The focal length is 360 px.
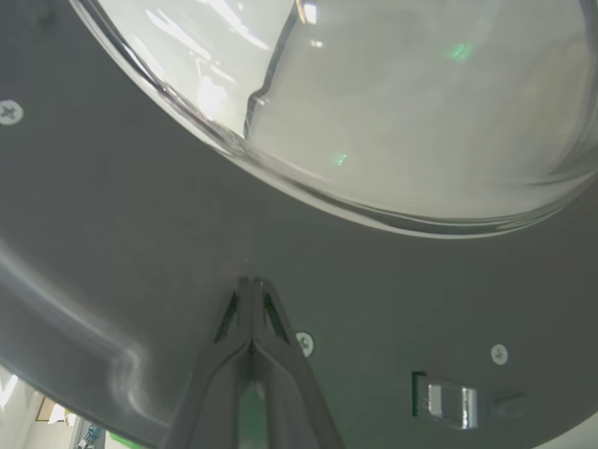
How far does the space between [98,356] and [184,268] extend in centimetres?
3.1

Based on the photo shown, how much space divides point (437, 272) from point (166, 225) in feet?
0.29

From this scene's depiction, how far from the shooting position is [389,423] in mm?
105

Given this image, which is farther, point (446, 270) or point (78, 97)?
point (446, 270)

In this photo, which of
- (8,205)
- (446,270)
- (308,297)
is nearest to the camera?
(8,205)

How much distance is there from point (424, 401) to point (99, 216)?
109 millimetres

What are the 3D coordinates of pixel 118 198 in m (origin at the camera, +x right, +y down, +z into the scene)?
(-0.049, -0.007, 0.092)

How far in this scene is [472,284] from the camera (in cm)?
13.2

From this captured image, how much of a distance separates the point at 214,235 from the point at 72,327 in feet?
0.14

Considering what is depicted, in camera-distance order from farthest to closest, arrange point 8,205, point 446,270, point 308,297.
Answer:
point 446,270, point 308,297, point 8,205

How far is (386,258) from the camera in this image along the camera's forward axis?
12.2cm

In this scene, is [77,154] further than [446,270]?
No

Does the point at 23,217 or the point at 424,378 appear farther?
the point at 424,378

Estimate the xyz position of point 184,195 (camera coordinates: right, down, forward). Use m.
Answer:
(-0.033, -0.008, 0.101)

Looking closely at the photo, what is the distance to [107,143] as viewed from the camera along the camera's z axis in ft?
0.31

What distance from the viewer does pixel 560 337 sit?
0.14 metres

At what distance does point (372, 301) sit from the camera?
4.49 inches

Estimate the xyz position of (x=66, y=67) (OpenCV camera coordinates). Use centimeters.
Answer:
(-6.5, -4.4, 9.5)

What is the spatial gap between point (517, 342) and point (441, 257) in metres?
0.04

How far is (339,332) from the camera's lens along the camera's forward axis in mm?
107

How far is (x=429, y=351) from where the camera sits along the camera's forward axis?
4.57 inches

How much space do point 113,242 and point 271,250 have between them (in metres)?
0.04

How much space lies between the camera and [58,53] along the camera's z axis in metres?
0.10
